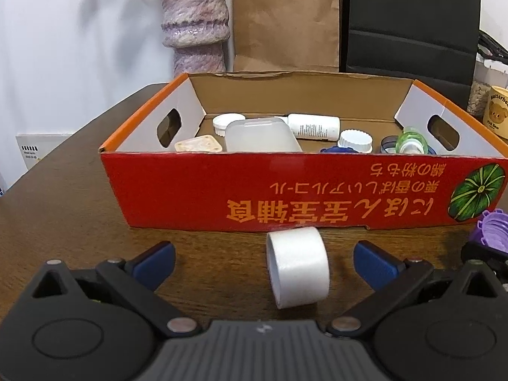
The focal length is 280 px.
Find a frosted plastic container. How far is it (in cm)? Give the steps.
Pixel: (251, 134)
Edge pixels: (225, 135), (293, 134)
Size in the image = √((293 − 225)² + (135 − 134)²) = 68 px
Actual size ≈ 6.4 cm
Depth = focal length × actual size / size in the image = 280 × 6.4 / 68 = 26.4 cm
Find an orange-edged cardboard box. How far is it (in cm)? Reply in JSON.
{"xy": [161, 186], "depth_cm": 18.2}
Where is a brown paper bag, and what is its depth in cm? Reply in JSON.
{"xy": [284, 0], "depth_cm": 44.5}
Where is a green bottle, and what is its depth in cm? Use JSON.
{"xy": [410, 142], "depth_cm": 21.9}
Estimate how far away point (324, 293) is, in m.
0.133
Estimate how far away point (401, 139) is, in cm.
24.1
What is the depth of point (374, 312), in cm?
6.3
